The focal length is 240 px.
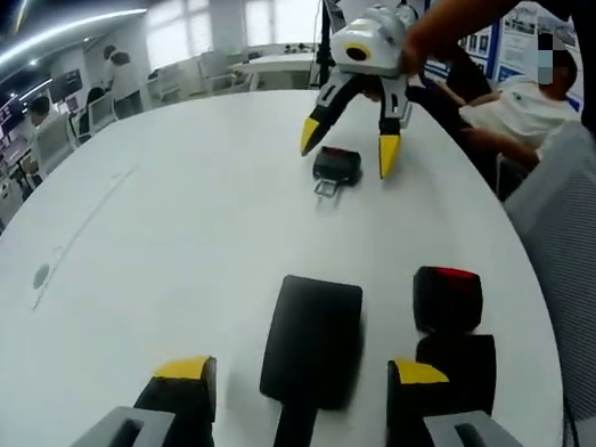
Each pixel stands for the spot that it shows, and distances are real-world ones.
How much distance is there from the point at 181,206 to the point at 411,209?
252 mm

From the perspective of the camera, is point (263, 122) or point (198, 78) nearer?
point (263, 122)

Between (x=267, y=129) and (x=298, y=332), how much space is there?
14.40 inches

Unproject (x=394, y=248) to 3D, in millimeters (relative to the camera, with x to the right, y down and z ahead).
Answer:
(85, 20, 198)

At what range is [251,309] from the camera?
0.526 feet

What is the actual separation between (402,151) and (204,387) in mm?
375

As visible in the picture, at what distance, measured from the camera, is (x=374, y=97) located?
0.293 m

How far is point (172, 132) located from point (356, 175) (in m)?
0.409

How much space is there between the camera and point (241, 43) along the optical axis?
336.0 cm

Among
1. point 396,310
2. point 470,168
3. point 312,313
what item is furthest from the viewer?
point 470,168

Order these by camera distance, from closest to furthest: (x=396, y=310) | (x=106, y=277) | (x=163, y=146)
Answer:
(x=396, y=310)
(x=106, y=277)
(x=163, y=146)

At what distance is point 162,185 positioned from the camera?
29.0cm

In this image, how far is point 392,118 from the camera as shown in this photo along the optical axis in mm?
242

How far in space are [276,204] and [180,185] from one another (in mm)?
139

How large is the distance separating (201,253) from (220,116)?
15.99 inches

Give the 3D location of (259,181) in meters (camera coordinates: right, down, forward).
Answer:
(-0.045, -0.049, 0.277)

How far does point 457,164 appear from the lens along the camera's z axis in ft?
1.041

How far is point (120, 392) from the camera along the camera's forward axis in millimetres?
104

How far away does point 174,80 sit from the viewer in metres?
3.311

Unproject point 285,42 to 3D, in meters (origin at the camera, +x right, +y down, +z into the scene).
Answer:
(-0.206, -3.129, 3.294)

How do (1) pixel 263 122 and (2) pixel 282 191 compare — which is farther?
(1) pixel 263 122

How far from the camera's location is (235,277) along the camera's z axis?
180 millimetres

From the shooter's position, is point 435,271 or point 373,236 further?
point 373,236
